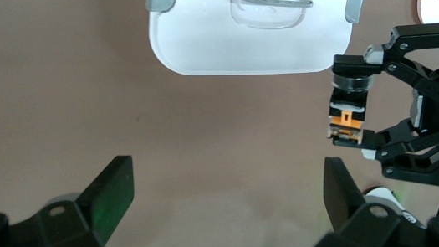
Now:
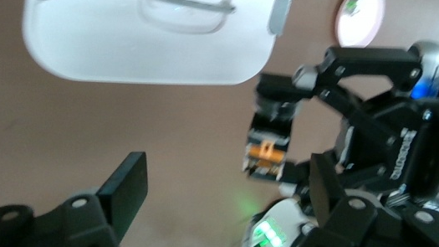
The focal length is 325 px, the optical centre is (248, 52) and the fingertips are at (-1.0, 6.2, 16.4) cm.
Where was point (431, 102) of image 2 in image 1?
out of view
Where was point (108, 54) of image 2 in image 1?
[210, 52]
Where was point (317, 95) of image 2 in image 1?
[385, 69]
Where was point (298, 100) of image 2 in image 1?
[369, 74]
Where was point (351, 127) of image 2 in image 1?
[420, 96]
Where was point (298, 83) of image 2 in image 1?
[368, 60]
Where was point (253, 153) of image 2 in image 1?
[335, 123]
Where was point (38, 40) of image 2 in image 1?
[158, 46]
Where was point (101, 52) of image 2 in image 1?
[205, 51]
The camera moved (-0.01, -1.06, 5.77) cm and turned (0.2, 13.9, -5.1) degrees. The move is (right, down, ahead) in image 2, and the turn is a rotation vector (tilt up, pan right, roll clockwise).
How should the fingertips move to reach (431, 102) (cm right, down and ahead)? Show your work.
Match in image 1: out of view, so can't triangulate
Estimated depth ~ 23.6 cm
Right of the camera = (x - centre x) * depth / focal length = (431 - 248) * 23.6 / 325 = 13.3 cm
Down from the camera = (y - centre y) * depth / focal length = (102 - 52) * 23.6 / 325 = 3.6 cm
Offset = (right, down, depth) - fingertips = (13.3, 3.6, 23.6) - (-1.0, 6.2, 16.4) = (14.3, -2.6, 7.2) cm
Between the fingers? no
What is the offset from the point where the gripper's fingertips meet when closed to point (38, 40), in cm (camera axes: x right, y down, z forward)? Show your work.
Match in image 1: (158, 46)
Lens distortion: small, but the point shifts too little to triangulate reliably
Estimated depth ~ 32.0 cm
Right of the camera ~ -21.0 cm
Down from the camera ~ -1.2 cm
Offset = (right, down, depth) - fingertips = (-21.0, -1.2, 32.0) - (-1.0, 6.2, 16.4) = (-20.0, -7.4, 15.6) cm
Between the fingers? no
